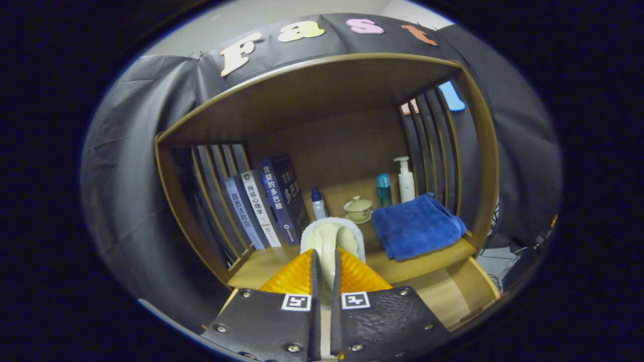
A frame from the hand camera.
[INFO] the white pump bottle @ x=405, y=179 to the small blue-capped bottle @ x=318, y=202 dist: 253 millimeters
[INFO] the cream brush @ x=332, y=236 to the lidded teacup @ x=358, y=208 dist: 285 millimeters
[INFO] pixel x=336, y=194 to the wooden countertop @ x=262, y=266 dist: 334 millimeters
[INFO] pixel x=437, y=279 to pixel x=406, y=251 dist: 182 millimeters
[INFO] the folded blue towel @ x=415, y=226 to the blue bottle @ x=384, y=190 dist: 160 millimeters
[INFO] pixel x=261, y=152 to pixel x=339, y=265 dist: 501 millimeters
